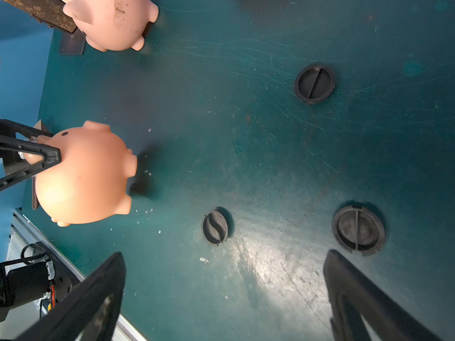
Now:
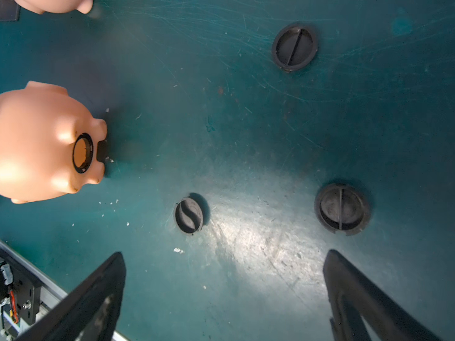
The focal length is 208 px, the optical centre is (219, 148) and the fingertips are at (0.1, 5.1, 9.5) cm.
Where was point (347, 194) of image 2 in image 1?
[363, 216]
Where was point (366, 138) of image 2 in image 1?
[381, 165]
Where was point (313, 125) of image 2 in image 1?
[331, 151]
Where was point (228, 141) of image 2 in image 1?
[253, 162]
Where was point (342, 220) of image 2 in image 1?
[359, 241]
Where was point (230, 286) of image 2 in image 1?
[250, 298]
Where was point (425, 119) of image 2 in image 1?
[437, 150]
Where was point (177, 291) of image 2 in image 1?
[200, 299]
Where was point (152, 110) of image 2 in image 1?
[187, 132]
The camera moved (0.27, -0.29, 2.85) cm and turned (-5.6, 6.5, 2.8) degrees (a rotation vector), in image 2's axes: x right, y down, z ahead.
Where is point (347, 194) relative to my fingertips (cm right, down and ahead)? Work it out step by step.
Match in image 1: (363, 216)
Lens distortion: small
With the camera's turn undone = (363, 216) rotated by (5.6, -6.5, -2.8) degrees = (330, 185)
Shift in x = 330 - 347 = -17 px
Pixels from centre = 330 - 219 = 111 px
Depth = (focal length × move right - pixels from centre × move ahead) / shift = (208 × 0.27 - 111 × 2.85) / (-17) = (56.16 - 316.35) / (-17) = -260.19 / (-17) = 15.3 cm
Right of the camera ≈ 9.4 cm
Down from the camera ≈ 3.2 cm
From the fingertips = (right, down, depth) - fingertips = (9.4, 3.2, 15.3) - (0.1, 5.1, 9.5) = (9.3, -1.9, 5.8) cm
Between the fingers? no
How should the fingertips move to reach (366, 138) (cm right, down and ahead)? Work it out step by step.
Match in image 1: (381, 165)
Lens distortion: small
With the camera's turn undone = (381, 165) rotated by (5.6, -6.5, -2.8) degrees = (346, 137)
Shift in x = 346 - 366 = -20 px
Pixels from centre = 346 - 219 = 127 px
Depth = (focal length × move right - pixels from centre × move ahead) / shift = (208 × 0.27 - 127 × 2.85) / (-20) = (56.16 - 361.95) / (-20) = -305.79 / (-20) = 15.3 cm
Right of the camera = (x - centre x) × depth / focal length = (366 - 219) × 15.3 / 208 = 10.8 cm
Down from the camera = (y - centre y) × depth / focal length = (138 - 148) × 15.3 / 208 = -0.7 cm
From the fingertips = (right, down, depth) - fingertips = (10.8, -0.7, 15.3) - (0.1, 5.1, 9.5) = (10.7, -5.8, 5.8) cm
Between the fingers? no
